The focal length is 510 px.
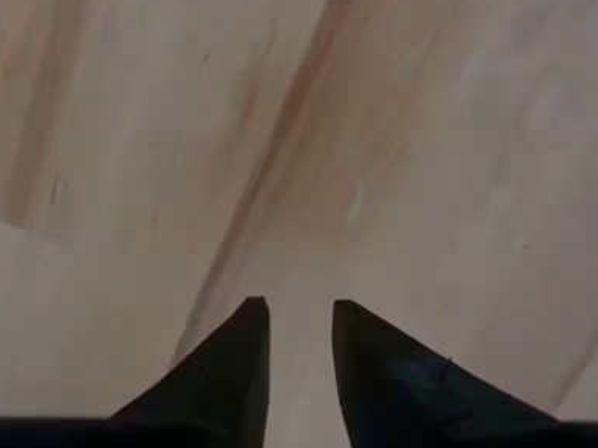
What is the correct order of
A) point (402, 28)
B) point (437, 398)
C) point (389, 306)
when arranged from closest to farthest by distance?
point (437, 398) → point (402, 28) → point (389, 306)

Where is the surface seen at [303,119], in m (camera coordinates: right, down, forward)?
(0.001, -0.033, 0.160)

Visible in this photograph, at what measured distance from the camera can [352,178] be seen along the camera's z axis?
166 millimetres

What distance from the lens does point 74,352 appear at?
0.175m

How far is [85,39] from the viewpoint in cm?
15.1

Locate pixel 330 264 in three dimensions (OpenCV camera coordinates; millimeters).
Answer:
(10, 14, 172)

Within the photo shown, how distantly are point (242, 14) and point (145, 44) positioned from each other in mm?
31

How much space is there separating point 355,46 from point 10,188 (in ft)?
0.392

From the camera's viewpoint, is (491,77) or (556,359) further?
(556,359)

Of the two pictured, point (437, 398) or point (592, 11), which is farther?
point (592, 11)

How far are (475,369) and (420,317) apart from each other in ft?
0.097

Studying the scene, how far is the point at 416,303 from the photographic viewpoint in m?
0.177

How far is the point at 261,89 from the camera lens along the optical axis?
0.157 m

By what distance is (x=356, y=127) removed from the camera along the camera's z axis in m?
0.162

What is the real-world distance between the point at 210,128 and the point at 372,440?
109 millimetres

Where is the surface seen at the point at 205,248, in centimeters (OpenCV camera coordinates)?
(-3.2, 0.8, 16.9)

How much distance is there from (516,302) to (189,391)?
14.6cm

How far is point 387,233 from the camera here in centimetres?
17.1

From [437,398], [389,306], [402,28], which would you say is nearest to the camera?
[437,398]

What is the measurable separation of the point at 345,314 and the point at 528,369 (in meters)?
0.121

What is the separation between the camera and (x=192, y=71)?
155 mm

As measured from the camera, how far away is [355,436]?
9.1cm

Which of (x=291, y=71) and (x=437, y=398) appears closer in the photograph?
(x=437, y=398)
